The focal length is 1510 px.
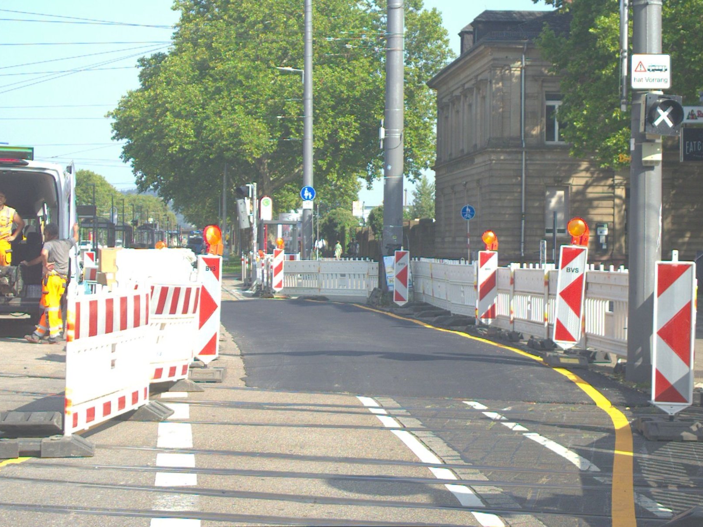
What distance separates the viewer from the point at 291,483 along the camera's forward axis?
29.1 feet

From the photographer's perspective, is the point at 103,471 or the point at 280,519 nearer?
the point at 280,519

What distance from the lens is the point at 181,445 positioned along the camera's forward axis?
1040 centimetres

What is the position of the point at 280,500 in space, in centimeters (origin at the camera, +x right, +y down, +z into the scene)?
(-39, 130, 833)

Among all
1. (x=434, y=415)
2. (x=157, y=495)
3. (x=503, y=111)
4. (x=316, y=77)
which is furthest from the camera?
(x=316, y=77)

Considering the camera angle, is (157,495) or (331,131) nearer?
(157,495)

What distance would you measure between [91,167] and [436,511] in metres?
15.4

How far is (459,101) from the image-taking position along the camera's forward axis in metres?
75.0

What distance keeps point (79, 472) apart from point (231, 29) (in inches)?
2817

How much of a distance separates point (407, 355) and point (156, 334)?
580 cm

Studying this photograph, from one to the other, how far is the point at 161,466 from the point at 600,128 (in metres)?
46.0

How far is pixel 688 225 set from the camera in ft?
208

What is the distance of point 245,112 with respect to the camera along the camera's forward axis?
74.3m

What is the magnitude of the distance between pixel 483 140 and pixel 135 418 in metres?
58.6

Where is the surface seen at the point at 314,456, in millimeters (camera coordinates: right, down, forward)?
(-245, 1262, 9902)

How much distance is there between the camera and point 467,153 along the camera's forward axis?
233ft

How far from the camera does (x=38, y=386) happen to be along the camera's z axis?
47.4 feet

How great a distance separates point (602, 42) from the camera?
59.8 m

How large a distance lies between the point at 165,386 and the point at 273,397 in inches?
48.8

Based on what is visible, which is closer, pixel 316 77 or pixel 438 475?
pixel 438 475

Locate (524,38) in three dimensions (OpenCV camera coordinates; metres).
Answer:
(7.16, -9.24, 62.34)

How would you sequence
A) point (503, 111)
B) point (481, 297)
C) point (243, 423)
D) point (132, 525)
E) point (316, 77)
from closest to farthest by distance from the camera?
point (132, 525), point (243, 423), point (481, 297), point (503, 111), point (316, 77)

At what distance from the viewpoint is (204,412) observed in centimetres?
1239
